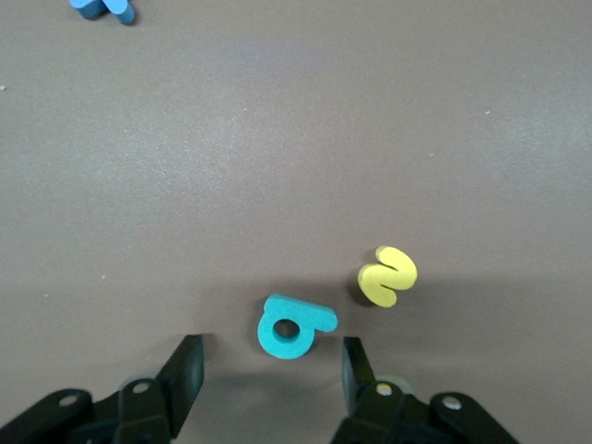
Depth of the point at [208, 36] from the viewer?
(a) 5.0 centimeters
(b) 9.0 centimeters
(c) 16.0 centimeters
(d) 28.5 centimeters
(c)
Please estimate how far the point at [326, 191] lies from the point at [173, 247].
(a) 5.0 centimeters
(b) 7.3 centimeters
(c) 3.4 centimeters
(d) 10.6 centimeters
(b)
What's the z-distance of the point at [369, 357] from the camera?
(a) 30.6 centimeters
(b) 8.4 centimeters
(c) 16.0 centimeters
(d) 58.4 centimeters
(c)
Roughly how far is the point at [208, 36] from the point at [292, 288] in the actual scene?
(a) 11.9 centimeters
(b) 7.7 centimeters
(a)
How much is the distance from the point at [107, 18] to the point at [369, 357]?
(a) 5.9 centimeters
(b) 19.2 centimeters
(c) 34.9 centimeters
(d) 10.6 centimeters
(b)
the point at [173, 247] further than 30 centimeters from cam
(a) No
(b) Yes
(a)
If I'm looking through this camera, how far away is the point at [107, 18]?
(a) 7.3 centimeters
(b) 15.9 centimeters
(b)
Need depth of the point at [326, 191] from the camera.
(a) 9.9 centimeters
(b) 6.2 centimeters
(c) 25.8 centimeters
(d) 16.0 centimeters
(d)
